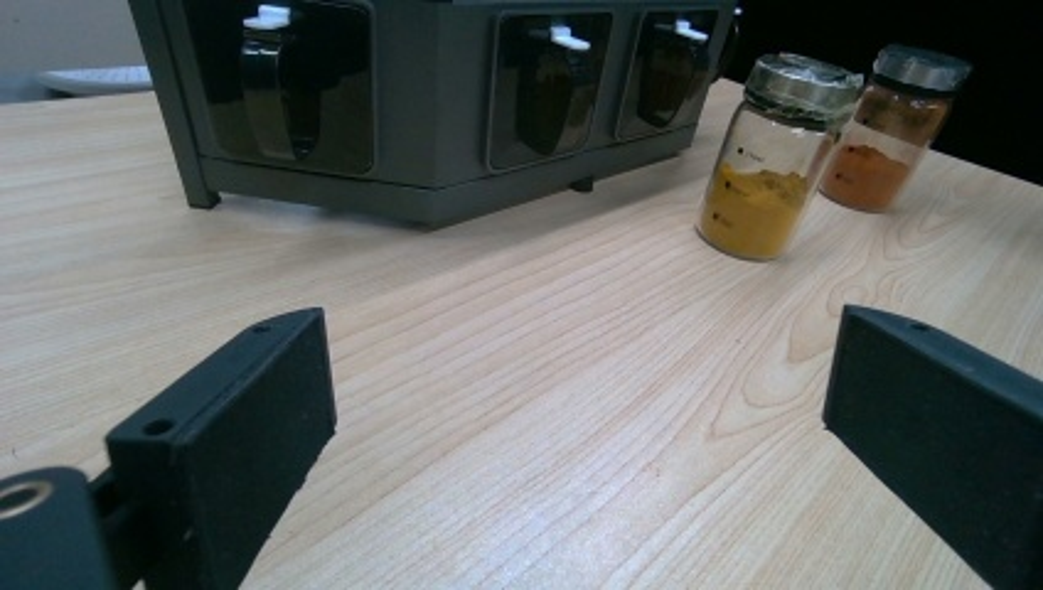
Width across the silver-lidded jar at column 776, row 153, please.
around 54 millimetres
Measure the silver-lidded jar at column 776, row 153 for me, longest side.
around 111 millimetres
the black-lidded jar at column 891, row 131 or the silver-lidded jar at column 776, row 153 nearer to camera
the silver-lidded jar
